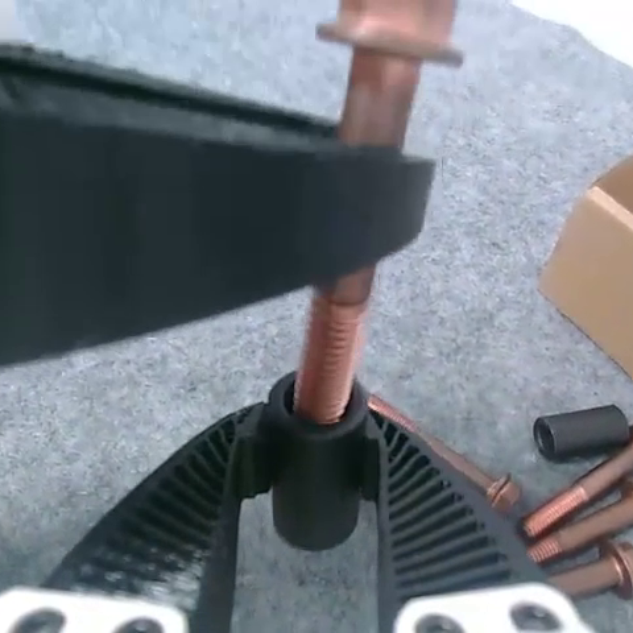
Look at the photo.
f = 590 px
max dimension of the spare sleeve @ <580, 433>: 3.9 centimeters.
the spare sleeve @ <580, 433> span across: 1.9 centimeters.
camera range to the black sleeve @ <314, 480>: 12.0 centimeters.
